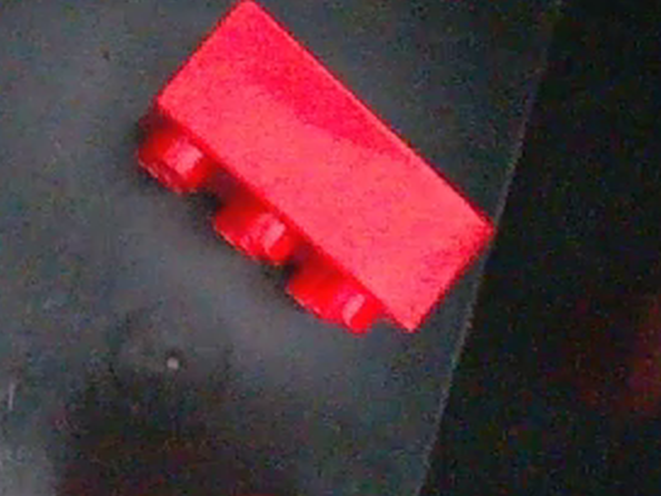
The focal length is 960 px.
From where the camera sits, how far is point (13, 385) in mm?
150

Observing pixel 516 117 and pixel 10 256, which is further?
pixel 516 117

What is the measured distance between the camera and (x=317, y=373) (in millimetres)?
164

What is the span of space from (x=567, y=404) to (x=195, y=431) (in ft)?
0.20

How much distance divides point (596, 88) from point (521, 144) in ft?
0.07

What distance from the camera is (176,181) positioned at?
0.13 m

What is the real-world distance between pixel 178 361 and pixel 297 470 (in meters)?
0.03

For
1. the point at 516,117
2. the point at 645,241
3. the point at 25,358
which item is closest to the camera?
the point at 645,241

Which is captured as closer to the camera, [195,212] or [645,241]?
[645,241]

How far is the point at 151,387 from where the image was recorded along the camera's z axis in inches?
6.16

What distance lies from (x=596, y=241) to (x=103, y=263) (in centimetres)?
7.6

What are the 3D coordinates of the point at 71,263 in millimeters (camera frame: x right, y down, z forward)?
(-42, 3, 152)

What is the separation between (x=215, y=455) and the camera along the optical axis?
6.28 inches

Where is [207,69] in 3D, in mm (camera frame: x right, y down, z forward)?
(-16, -23, 126)

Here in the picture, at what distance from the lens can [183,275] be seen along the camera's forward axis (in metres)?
0.16

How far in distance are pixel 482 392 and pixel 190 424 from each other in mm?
49

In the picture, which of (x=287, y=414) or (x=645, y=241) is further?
(x=287, y=414)

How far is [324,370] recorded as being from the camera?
164 mm

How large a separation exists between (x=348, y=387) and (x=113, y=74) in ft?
0.22

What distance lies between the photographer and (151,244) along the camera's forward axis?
0.16m

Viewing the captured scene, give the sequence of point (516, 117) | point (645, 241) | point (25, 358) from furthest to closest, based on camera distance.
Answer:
point (516, 117), point (25, 358), point (645, 241)

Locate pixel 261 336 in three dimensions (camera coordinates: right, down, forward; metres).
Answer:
(-0.012, 0.015, 0.161)

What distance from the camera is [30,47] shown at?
150 mm
